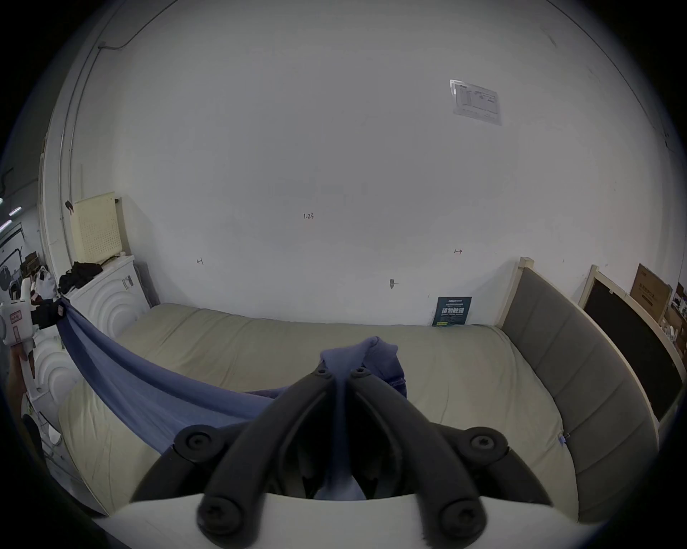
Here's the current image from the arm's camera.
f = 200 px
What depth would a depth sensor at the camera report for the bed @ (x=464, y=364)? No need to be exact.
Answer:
61 cm
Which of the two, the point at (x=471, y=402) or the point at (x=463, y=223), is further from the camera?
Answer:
the point at (x=463, y=223)
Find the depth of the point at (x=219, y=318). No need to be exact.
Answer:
90 cm
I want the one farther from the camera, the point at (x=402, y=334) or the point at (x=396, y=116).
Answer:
the point at (x=402, y=334)
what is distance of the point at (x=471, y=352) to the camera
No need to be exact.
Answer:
66 cm
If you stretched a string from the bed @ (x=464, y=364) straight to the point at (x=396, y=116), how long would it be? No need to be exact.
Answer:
93 cm
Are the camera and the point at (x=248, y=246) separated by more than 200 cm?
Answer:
no
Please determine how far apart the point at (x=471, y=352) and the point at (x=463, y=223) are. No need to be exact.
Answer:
52 cm
